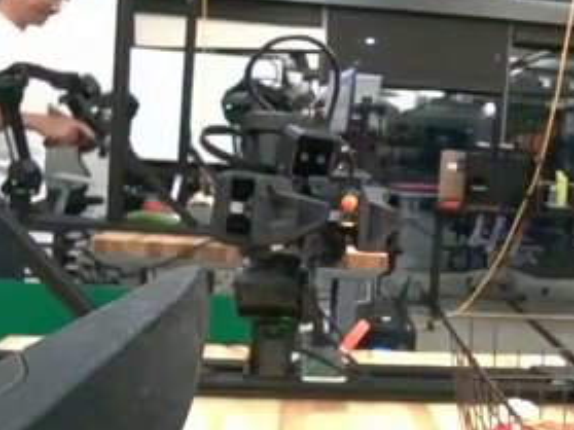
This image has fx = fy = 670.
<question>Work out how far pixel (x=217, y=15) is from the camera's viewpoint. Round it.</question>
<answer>approximately 15 feet</answer>
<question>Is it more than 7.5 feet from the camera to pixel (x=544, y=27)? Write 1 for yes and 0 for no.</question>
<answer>1</answer>
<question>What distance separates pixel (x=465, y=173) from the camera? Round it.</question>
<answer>approximately 13 feet</answer>
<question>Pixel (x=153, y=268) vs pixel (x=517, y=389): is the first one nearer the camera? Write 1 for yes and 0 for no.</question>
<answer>0</answer>
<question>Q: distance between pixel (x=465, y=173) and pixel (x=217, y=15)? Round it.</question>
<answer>approximately 6 feet</answer>
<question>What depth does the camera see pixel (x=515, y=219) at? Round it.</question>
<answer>approximately 13 feet</answer>
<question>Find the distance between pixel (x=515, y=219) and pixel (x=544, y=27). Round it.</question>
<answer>approximately 5 feet</answer>
